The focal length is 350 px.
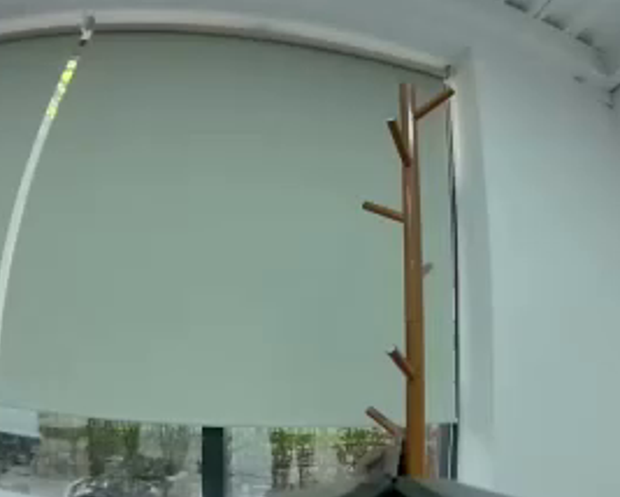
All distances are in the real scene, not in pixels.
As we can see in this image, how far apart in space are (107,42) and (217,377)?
1617 mm

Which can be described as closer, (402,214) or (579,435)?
(402,214)

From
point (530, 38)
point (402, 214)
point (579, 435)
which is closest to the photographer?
point (402, 214)

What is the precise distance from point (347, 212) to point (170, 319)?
77.0 cm

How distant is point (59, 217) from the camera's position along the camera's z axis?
4.178 feet

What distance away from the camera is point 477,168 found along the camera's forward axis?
135.0 cm

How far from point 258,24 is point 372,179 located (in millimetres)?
940

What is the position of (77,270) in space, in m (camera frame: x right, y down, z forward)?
(-0.853, 0.058, 1.220)

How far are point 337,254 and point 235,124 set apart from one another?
0.693 meters

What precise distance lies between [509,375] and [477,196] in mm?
722

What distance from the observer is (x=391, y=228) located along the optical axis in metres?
1.411

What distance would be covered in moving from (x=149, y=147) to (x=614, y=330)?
211.7 centimetres

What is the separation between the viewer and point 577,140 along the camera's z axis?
1456 millimetres

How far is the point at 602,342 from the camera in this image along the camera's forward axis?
113.1cm

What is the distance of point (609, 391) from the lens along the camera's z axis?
1.067 m

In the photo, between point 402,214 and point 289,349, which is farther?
point 289,349

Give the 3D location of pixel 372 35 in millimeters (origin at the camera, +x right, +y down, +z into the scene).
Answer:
(266, -1035, 1590)

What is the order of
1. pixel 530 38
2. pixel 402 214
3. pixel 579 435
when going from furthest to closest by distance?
pixel 530 38 → pixel 579 435 → pixel 402 214

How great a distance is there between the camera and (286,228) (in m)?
1.354

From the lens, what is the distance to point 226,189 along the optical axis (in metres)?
1.376

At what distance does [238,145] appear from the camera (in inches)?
56.74

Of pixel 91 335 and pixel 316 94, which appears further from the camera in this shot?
pixel 316 94

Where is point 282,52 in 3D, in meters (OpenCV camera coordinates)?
(-0.154, -0.934, 1.626)
